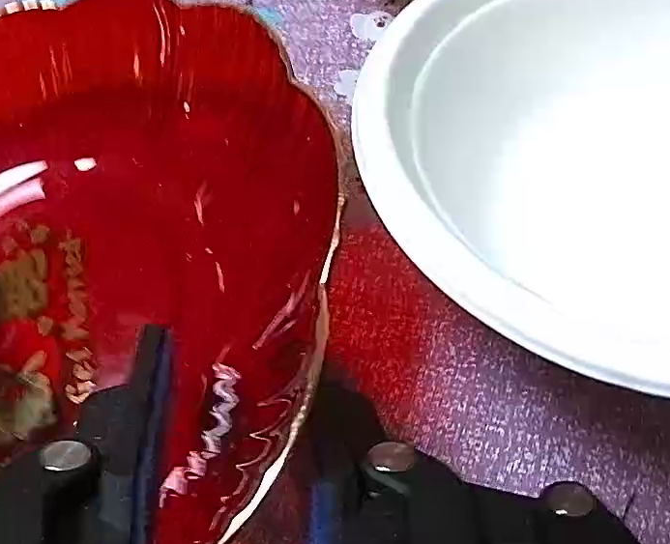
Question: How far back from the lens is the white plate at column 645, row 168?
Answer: Maybe 140 mm.

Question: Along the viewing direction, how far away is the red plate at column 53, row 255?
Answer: The depth is 155 mm.

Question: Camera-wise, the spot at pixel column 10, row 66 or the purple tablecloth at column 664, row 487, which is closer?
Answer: That would be the purple tablecloth at column 664, row 487.

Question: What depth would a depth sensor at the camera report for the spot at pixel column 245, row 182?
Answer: The spot at pixel column 245, row 182 sits about 146 mm away.

